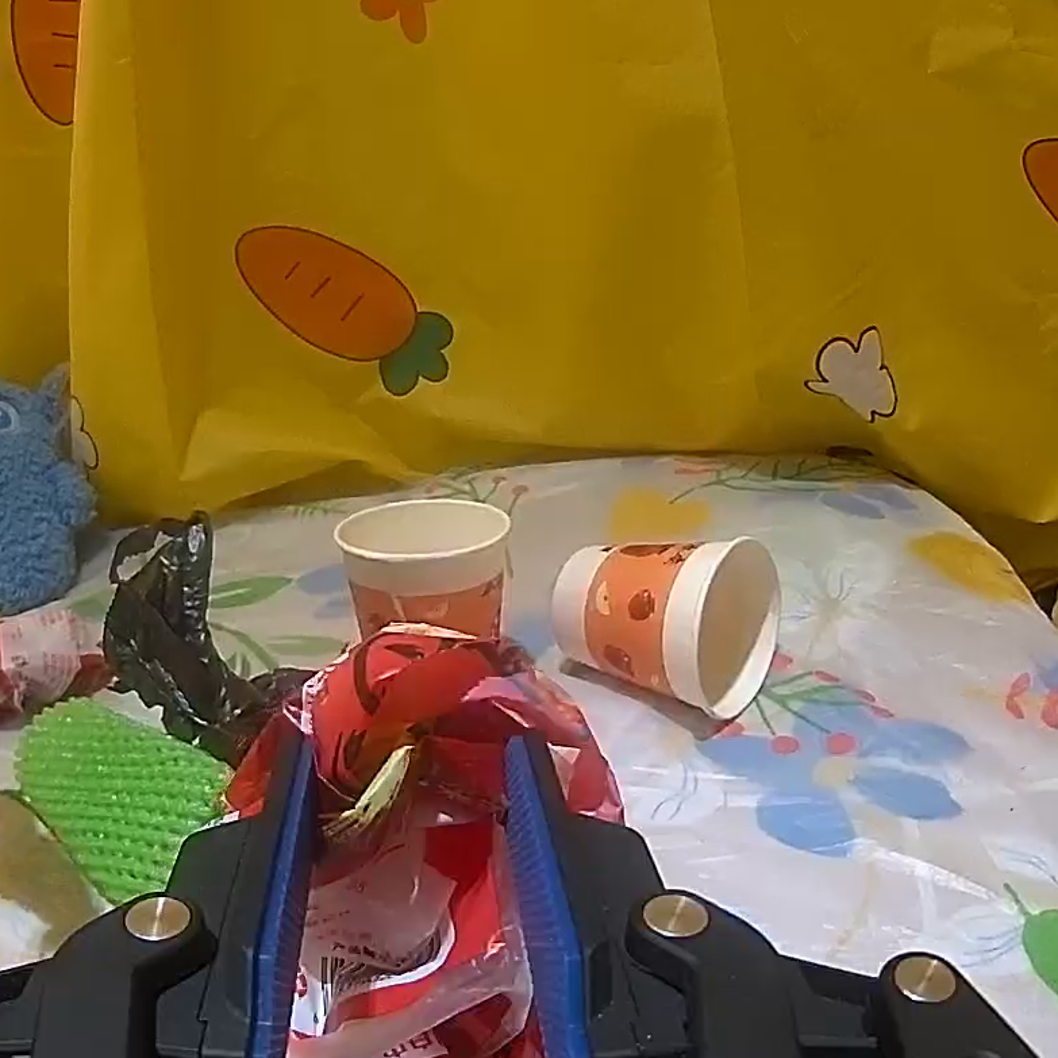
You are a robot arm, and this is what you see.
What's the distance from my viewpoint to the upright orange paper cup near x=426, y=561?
around 30.4 cm

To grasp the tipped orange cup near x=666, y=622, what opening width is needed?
around 6.0 cm

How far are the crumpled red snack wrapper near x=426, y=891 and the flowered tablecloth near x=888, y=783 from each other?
around 22.5 cm

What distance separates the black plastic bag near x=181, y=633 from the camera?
around 30.1 cm

